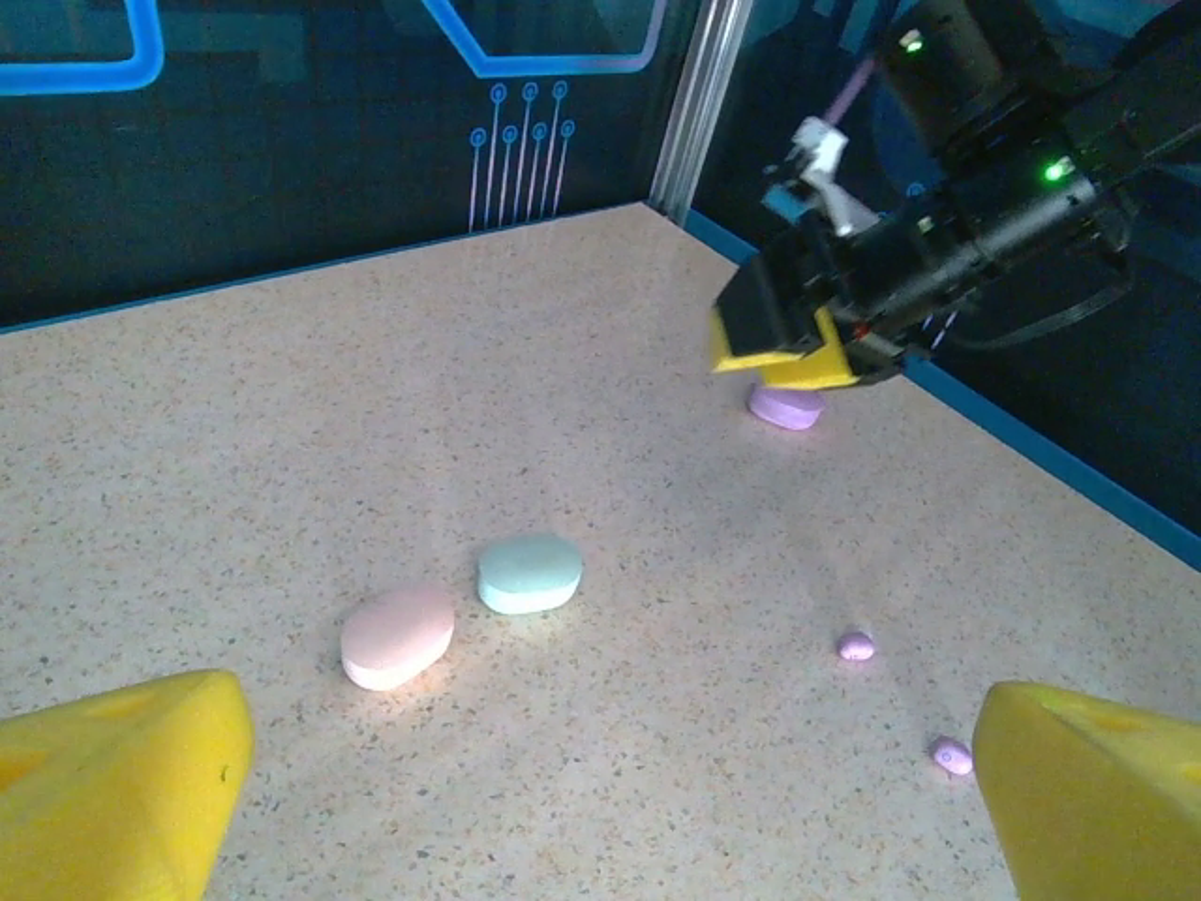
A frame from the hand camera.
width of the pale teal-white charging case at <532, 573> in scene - 5.6 centimetres
